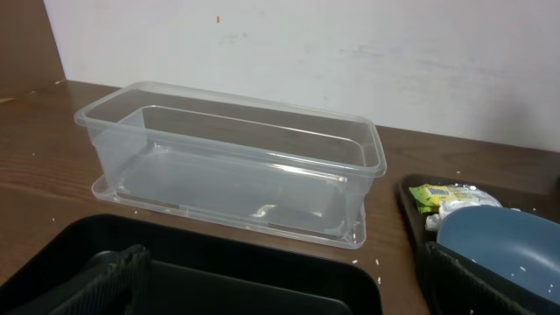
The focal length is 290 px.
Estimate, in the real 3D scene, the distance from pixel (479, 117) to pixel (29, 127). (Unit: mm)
Best guess: 831 mm.
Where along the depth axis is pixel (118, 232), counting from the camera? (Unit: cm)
Looks like 26.5 cm.
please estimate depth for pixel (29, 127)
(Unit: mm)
Close to 459 mm.
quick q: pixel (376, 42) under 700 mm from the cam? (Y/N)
Y
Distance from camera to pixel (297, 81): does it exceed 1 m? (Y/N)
N
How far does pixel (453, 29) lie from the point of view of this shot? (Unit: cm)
Looks like 50.5 cm.
